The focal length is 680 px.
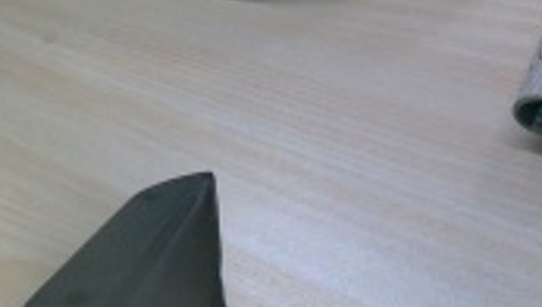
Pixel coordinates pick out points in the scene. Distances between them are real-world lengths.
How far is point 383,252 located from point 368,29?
0.080 meters

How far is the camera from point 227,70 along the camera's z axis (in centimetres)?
23.0

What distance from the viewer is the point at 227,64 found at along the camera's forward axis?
231 millimetres

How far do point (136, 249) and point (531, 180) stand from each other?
0.117m

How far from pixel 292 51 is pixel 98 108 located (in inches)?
2.72

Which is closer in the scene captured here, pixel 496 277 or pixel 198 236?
pixel 198 236

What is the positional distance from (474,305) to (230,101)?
0.105 meters

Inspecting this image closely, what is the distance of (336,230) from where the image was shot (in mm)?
178

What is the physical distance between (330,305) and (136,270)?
0.325 ft

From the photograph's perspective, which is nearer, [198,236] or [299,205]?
[198,236]

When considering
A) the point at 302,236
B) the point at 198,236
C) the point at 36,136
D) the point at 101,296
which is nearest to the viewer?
the point at 101,296

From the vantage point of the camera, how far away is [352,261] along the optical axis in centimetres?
17.1

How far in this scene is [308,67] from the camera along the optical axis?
0.216 metres

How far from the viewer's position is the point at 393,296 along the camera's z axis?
0.527ft

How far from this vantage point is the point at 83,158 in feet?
0.757

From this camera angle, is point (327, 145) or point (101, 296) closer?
point (101, 296)

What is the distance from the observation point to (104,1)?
0.279m

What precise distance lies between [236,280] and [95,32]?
0.130 metres

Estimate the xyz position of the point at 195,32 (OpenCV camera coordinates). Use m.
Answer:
(-0.025, -0.042, 0.247)

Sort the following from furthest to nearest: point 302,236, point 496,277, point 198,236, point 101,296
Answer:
1. point 302,236
2. point 496,277
3. point 198,236
4. point 101,296

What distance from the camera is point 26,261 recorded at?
213mm

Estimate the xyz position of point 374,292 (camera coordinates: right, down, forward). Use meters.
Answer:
(0.025, 0.034, 0.163)

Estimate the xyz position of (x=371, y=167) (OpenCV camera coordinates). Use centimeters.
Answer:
(2.8, 0.4, 18.5)
